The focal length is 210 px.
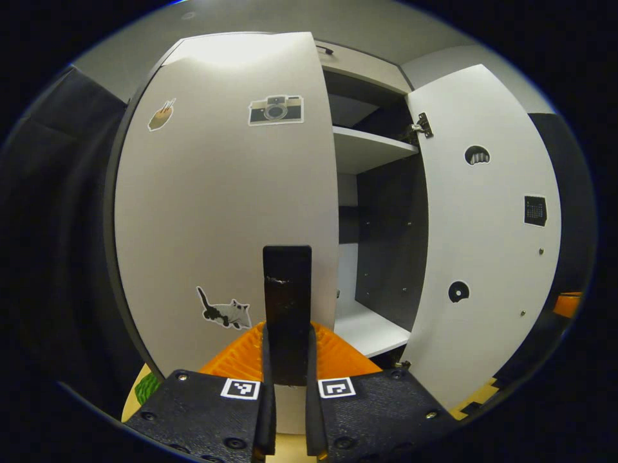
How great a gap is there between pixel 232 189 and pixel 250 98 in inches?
4.37

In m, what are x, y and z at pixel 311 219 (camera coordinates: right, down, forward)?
(0.002, -0.011, 0.167)

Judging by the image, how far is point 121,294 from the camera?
0.145 metres

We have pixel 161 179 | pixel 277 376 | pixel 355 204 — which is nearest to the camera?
pixel 277 376

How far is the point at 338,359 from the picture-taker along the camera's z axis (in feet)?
0.303

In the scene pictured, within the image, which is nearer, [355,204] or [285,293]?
[285,293]

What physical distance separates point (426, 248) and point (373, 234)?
163mm

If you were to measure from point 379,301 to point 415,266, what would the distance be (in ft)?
0.490

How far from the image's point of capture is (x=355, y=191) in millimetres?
516

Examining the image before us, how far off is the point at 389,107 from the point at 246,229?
0.418 meters

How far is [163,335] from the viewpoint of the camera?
16.2 centimetres

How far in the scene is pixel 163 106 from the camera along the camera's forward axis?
14.8 centimetres

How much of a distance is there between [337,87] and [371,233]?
0.368 metres

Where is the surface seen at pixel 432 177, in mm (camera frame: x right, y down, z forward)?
(208, -101, 289)

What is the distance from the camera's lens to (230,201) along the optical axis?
6.42 inches

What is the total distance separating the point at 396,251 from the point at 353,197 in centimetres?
20.1

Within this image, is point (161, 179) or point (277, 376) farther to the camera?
point (161, 179)

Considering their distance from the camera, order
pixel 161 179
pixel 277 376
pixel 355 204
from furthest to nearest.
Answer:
1. pixel 355 204
2. pixel 161 179
3. pixel 277 376

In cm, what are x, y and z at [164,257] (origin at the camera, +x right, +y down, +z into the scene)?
(-13.7, 2.8, 16.0)

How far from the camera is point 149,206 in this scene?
155 mm

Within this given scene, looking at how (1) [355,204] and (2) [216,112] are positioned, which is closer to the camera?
(2) [216,112]

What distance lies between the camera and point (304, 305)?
120 millimetres

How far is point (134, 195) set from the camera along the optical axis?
0.151 metres
